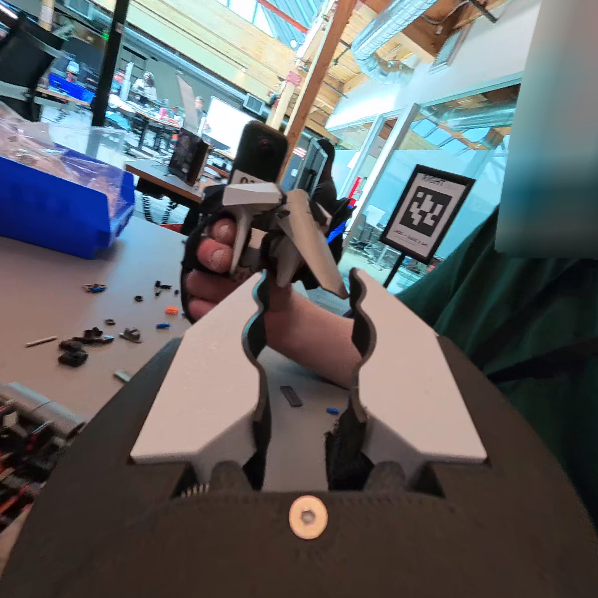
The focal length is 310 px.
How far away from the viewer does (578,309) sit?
25.4 centimetres

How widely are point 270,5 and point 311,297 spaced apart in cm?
467.3

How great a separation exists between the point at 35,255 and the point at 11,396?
0.980 feet

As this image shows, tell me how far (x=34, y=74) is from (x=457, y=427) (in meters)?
2.81

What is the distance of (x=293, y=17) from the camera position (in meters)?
4.76

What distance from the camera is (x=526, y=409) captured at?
0.26 metres

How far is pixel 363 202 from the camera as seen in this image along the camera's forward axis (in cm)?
440.1

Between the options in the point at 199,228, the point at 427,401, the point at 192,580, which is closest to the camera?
the point at 192,580

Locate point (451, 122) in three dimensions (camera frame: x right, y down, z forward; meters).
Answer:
(1.856, -2.134, 3.698)

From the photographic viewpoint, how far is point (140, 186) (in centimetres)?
170.1

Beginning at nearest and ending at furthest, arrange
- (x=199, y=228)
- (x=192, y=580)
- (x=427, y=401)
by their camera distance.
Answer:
1. (x=192, y=580)
2. (x=427, y=401)
3. (x=199, y=228)

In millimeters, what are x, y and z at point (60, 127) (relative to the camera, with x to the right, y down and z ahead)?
(-389, -280, 525)

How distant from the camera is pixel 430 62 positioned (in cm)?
380.3

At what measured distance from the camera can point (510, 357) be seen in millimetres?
284

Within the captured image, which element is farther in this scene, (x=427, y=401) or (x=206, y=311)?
(x=206, y=311)

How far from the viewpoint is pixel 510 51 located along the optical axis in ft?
8.48

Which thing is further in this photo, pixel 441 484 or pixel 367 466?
pixel 367 466

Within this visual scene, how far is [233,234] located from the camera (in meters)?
0.23

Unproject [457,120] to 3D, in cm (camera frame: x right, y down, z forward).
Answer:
(187.6, -209.7, 360.1)

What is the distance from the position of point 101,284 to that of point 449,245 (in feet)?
11.08

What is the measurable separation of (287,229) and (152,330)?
10.75 inches

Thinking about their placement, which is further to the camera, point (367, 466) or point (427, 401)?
point (367, 466)

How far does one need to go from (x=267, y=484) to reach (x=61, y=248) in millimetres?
414
